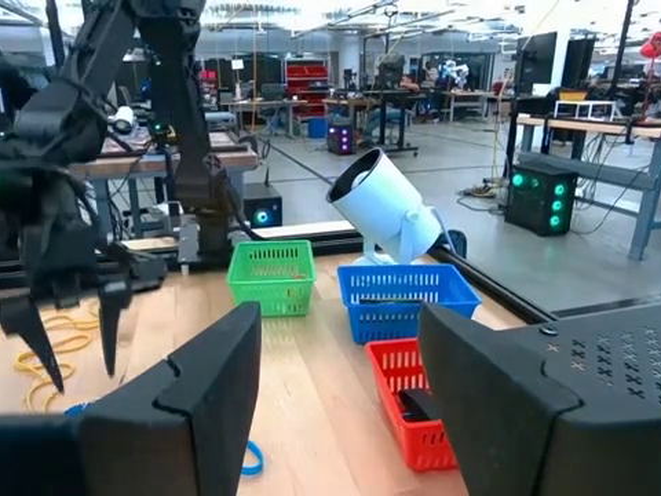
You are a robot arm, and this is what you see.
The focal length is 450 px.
Input: Estimate the distance from the camera to point (497, 394). [cm]
Output: 7
Input: I need to know: is point (376, 301) nearer the camera than point (355, 28) is? Return a boolean.
Output: true
Input: distance from point (468, 380) to point (58, 409), in cm?
Output: 45
